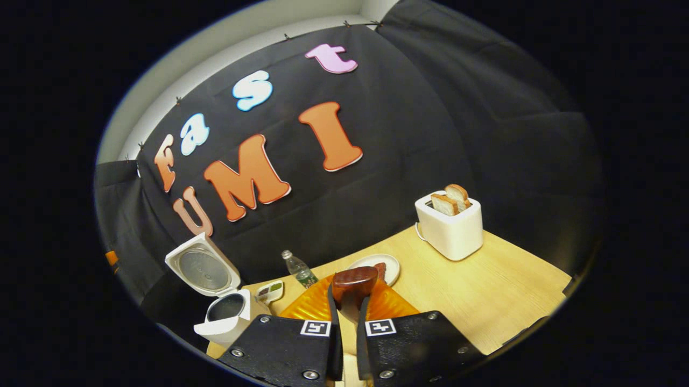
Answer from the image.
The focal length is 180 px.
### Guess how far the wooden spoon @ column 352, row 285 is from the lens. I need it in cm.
About 8.8 centimetres.

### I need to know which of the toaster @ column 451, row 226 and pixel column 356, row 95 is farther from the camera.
Pixel column 356, row 95.

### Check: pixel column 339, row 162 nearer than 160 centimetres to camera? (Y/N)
Y.

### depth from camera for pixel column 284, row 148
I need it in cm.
About 61.4 centimetres.

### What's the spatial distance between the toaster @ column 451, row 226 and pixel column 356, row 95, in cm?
About 62.6 centimetres.

